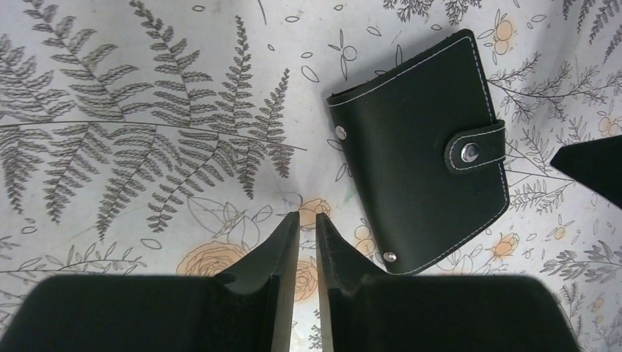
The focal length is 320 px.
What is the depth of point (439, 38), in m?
0.153
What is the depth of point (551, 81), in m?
0.179
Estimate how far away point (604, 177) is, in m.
0.152
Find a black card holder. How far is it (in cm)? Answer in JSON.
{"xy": [422, 135], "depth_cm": 14.6}
